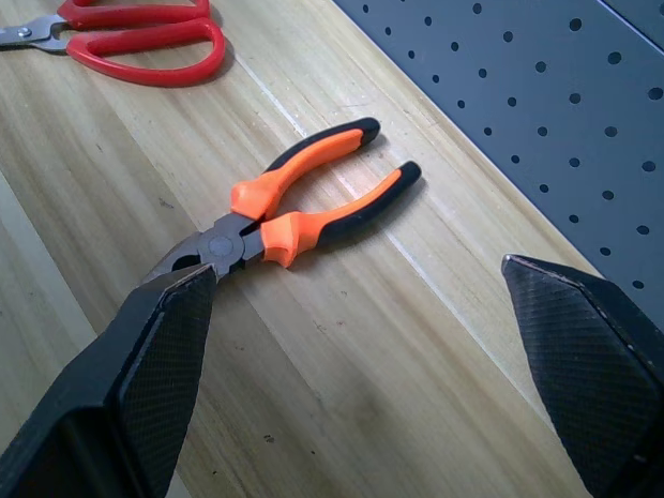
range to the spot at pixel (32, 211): 17.5cm
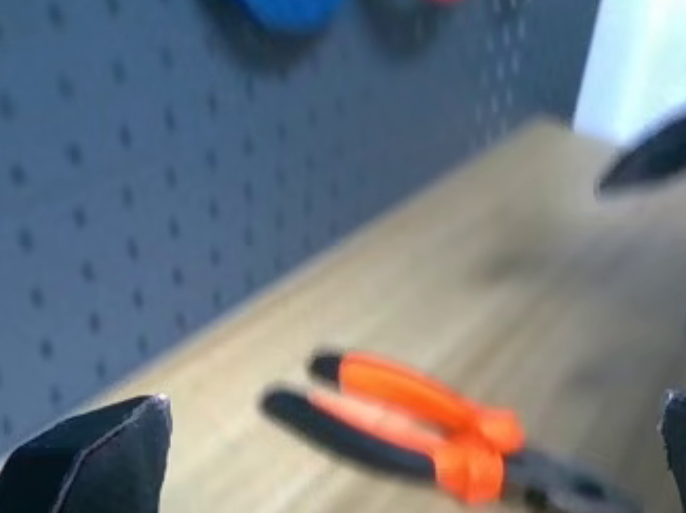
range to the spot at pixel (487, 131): 61.7cm
